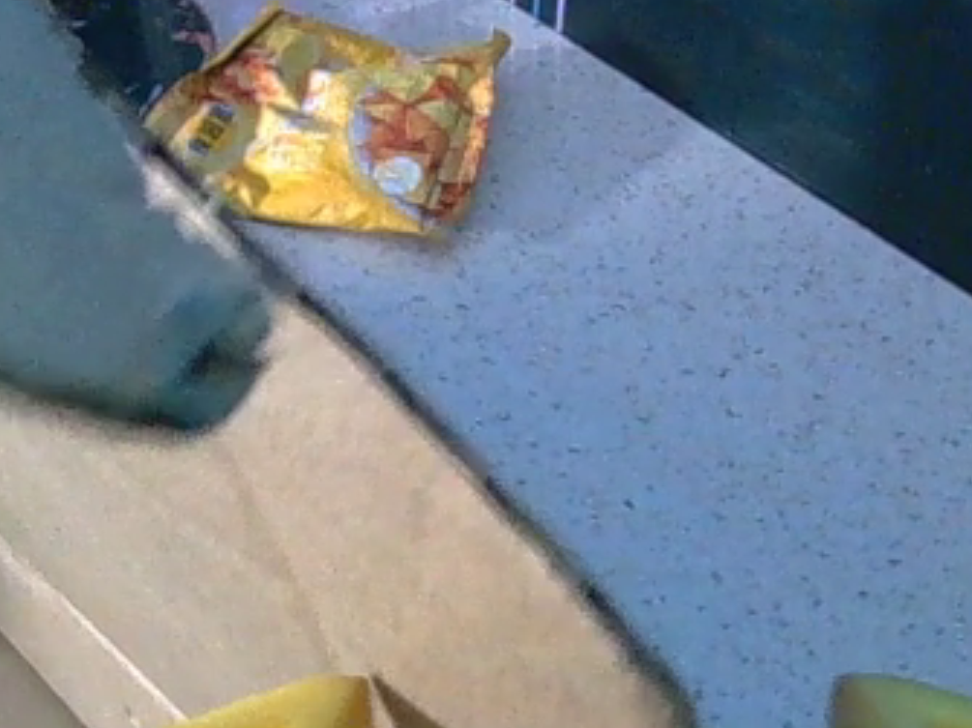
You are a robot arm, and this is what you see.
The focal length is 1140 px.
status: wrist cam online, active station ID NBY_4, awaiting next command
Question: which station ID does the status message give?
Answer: The active station ID is NBY_4.

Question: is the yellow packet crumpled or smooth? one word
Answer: Crumpled

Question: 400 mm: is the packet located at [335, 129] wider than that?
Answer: Nope

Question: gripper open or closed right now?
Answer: The gripper is open.

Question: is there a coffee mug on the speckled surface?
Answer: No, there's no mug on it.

